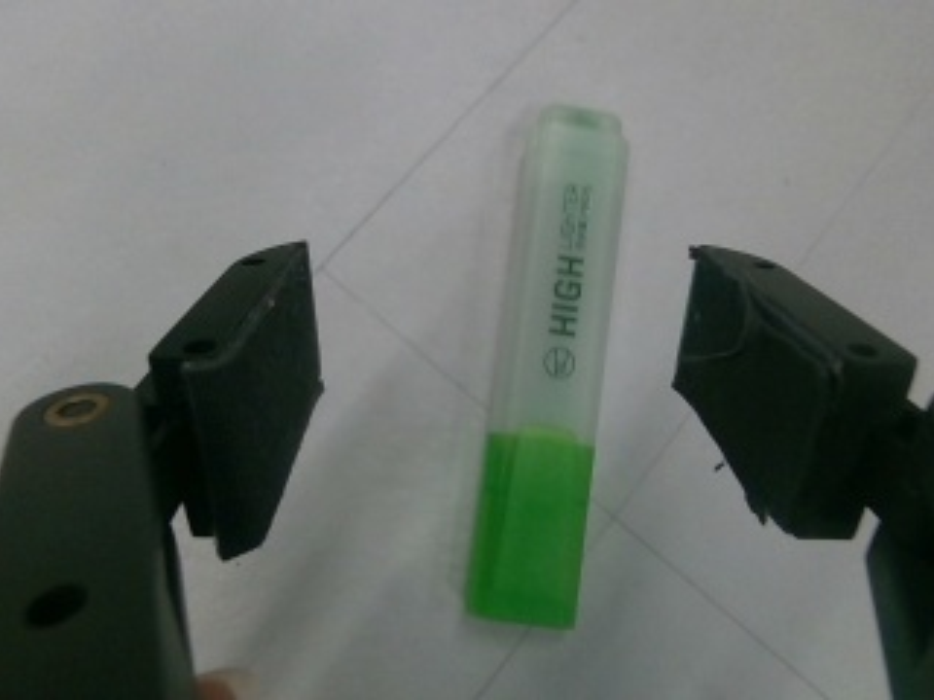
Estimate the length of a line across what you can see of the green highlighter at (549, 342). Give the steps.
True size ≈ 12.0 cm
Edges: (518, 622), (575, 109)
Apparent size = √((575 − 518)² + (622 − 109)²) = 516 px
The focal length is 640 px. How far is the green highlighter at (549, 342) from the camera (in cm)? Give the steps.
Distance from the camera = focal length × true size / apparent size = 640 × 12.0 / 516 = 14.9 cm
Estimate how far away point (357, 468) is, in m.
0.149
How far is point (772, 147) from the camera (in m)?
0.170
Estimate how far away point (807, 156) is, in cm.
17.1
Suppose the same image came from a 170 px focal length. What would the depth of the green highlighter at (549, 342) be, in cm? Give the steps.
Distance from the camera = focal length × true size / apparent size = 170 × 12.0 / 516 = 4.0 cm
